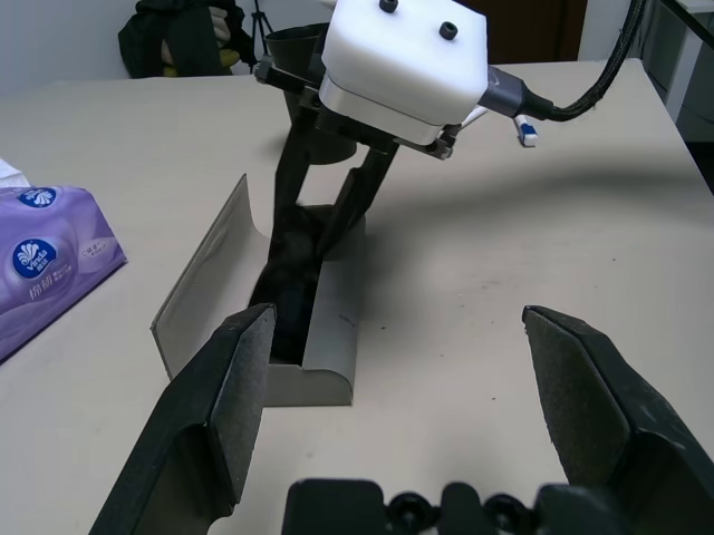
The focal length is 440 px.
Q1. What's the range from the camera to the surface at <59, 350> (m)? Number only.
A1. 0.26

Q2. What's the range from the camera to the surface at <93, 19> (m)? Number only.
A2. 1.55

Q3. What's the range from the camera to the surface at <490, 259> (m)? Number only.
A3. 0.28

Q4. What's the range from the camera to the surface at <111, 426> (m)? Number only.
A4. 0.21

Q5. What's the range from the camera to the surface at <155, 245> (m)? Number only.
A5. 0.34

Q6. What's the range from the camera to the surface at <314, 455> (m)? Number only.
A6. 0.18

